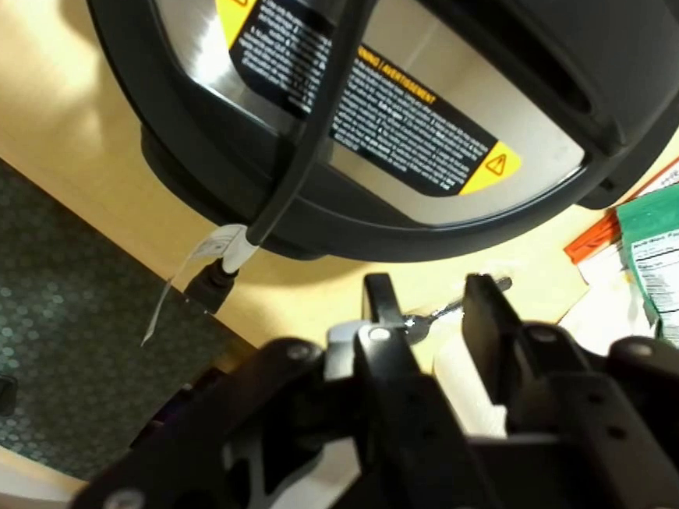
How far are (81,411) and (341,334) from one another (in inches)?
34.59

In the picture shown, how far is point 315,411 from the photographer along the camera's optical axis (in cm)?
11.8

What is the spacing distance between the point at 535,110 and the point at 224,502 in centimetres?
20.3

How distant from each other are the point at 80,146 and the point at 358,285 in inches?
10.74

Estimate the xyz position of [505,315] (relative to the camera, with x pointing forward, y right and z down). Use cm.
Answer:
(14.7, 4.3, 1.6)

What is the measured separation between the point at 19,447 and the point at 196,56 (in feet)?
2.933

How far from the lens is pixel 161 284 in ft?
2.728

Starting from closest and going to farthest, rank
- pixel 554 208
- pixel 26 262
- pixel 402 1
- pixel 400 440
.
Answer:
pixel 400 440
pixel 402 1
pixel 554 208
pixel 26 262

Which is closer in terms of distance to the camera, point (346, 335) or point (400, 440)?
point (400, 440)

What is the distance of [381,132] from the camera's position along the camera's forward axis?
0.226 metres

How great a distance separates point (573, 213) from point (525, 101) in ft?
1.191

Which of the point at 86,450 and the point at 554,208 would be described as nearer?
the point at 554,208

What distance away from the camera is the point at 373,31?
0.681ft

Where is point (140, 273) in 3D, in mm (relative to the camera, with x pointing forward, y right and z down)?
(819, -287, 28)

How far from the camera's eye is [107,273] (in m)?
0.809

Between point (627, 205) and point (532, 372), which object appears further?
point (627, 205)

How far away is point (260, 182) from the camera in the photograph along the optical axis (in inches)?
9.06

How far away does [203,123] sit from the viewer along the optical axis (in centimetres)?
21.6

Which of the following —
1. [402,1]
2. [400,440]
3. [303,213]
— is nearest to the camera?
[400,440]

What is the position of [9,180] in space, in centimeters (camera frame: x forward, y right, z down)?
(74.4, -43.2, -9.7)

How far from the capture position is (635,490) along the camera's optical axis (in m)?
0.075

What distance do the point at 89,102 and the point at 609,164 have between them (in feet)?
1.236

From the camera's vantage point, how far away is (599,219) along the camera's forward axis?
0.570 m
